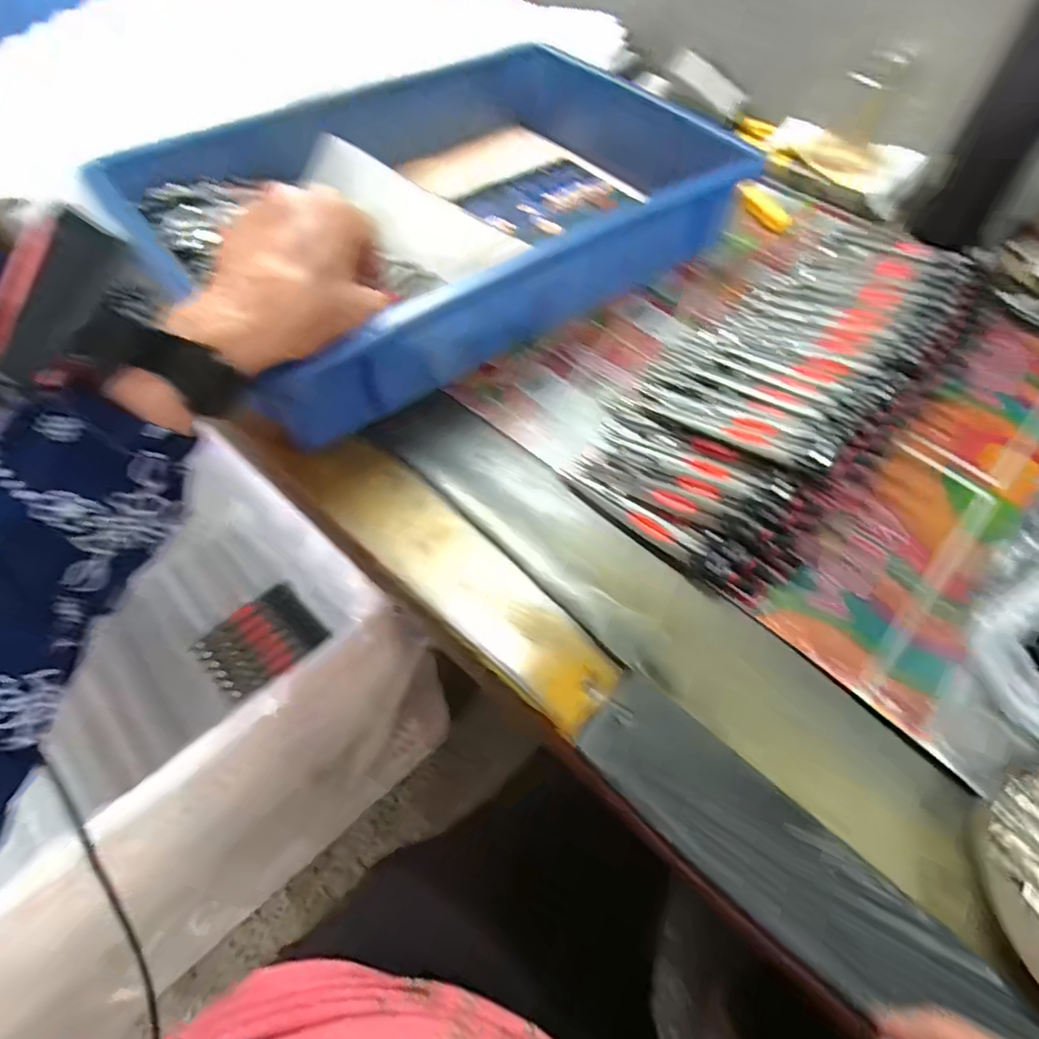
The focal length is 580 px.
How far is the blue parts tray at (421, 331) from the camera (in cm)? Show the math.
Opposite edges: (253, 400), (756, 150)
Real span ~ 43.1 cm
Span in pixels = sqrt((756 - 253)**2 + (400 - 150)**2) = 562 px
Distance = focal length * real span / span in pixels = 580 * 43.1 / 562 = 44.5 cm
